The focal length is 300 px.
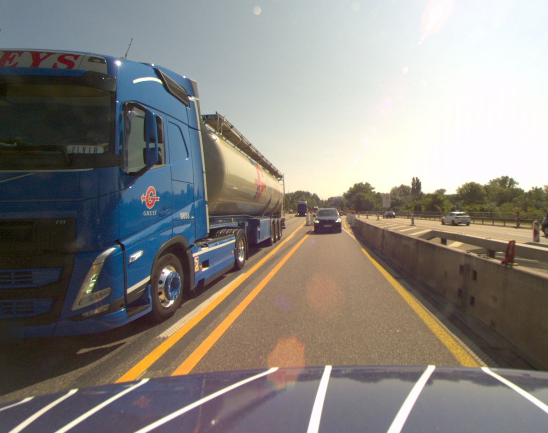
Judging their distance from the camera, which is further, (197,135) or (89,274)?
(197,135)

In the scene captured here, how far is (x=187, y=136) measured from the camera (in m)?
5.66

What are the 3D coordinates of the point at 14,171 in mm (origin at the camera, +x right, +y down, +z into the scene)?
(-2638, -473, 3744)

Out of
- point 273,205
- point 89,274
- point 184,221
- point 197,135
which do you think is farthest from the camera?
point 273,205

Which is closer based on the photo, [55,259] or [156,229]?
[55,259]

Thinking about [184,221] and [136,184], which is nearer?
[136,184]

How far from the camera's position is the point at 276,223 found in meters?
14.9

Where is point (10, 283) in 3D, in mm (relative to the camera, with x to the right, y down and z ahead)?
(-2650, 684, 3717)

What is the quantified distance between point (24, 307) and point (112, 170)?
164 cm

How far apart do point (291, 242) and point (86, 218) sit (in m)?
12.8

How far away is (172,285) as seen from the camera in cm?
486

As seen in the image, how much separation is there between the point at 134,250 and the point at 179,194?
137 centimetres

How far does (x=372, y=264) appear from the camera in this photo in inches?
343

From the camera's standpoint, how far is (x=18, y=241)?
3.82 metres

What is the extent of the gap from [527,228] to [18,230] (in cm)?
3084

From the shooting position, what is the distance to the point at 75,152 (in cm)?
521

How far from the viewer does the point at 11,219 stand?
3.71 meters

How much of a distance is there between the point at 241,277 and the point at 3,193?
520 cm

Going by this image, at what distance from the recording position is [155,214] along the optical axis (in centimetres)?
445

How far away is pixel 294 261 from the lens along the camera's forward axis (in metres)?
10.2

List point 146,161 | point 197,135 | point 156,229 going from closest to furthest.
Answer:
point 146,161 → point 156,229 → point 197,135

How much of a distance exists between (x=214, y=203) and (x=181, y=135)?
83.3 inches

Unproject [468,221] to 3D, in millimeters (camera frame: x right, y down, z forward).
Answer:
(19297, 485, 27255)
